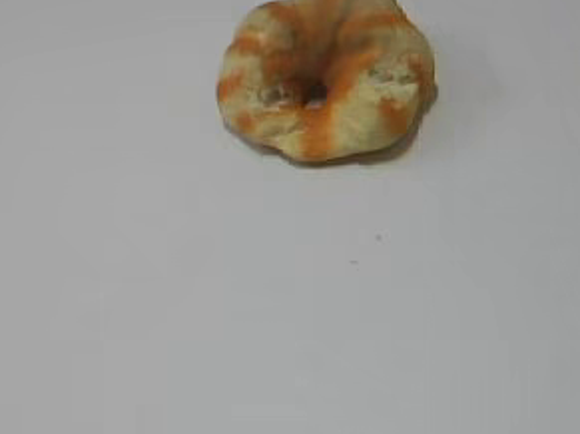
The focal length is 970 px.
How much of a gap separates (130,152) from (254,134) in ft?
0.209

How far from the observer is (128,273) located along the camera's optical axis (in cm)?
43.8

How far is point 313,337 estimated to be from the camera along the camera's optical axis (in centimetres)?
40.9

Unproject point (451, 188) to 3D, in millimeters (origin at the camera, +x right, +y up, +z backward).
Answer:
(76, 13, -460)

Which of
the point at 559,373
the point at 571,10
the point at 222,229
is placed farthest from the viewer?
the point at 571,10

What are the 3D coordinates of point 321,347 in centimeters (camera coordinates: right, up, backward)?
(1.3, -5.5, -40.5)

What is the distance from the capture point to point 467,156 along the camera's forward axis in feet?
1.551

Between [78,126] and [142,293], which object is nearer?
[142,293]

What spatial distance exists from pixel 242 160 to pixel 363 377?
0.455ft

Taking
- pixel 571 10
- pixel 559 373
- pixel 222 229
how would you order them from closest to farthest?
pixel 559 373
pixel 222 229
pixel 571 10

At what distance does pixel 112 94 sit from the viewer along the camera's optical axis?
1.703 feet

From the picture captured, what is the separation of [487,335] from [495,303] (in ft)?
0.058

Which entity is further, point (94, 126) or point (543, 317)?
point (94, 126)

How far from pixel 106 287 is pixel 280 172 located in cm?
10.2

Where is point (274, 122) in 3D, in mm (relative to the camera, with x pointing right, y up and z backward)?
(-8, 45, -475)

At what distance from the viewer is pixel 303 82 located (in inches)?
19.31

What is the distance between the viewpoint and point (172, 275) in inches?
17.15

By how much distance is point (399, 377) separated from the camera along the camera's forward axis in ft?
1.289

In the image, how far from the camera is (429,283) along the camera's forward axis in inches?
16.69

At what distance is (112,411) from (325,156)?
0.161m

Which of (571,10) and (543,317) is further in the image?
(571,10)

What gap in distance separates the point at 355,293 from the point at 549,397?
92 millimetres

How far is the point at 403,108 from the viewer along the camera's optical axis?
46.4 centimetres
